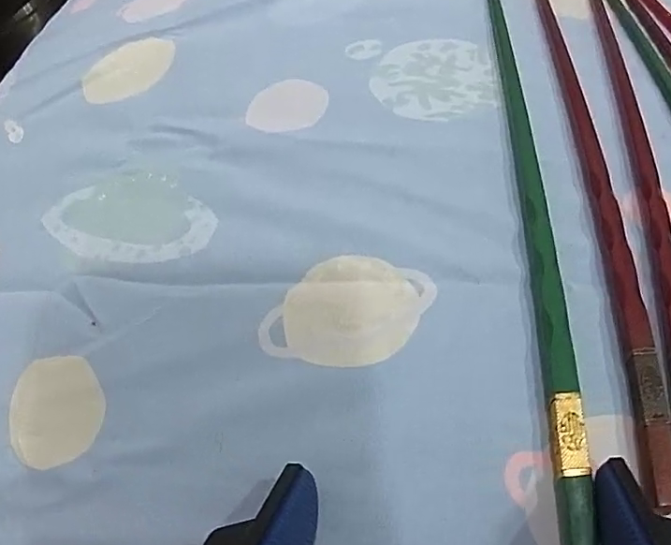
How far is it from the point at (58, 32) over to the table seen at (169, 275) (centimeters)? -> 21.1 centimetres
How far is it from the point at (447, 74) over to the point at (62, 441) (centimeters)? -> 17.1 centimetres
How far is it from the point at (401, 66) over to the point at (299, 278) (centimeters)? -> 9.6 centimetres
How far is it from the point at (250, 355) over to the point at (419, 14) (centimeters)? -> 15.9 centimetres
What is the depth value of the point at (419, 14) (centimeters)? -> 22.2 centimetres
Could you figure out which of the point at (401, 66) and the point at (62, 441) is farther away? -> the point at (401, 66)
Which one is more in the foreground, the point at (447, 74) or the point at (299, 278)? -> the point at (299, 278)
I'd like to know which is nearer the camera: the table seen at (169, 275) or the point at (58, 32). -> the table seen at (169, 275)
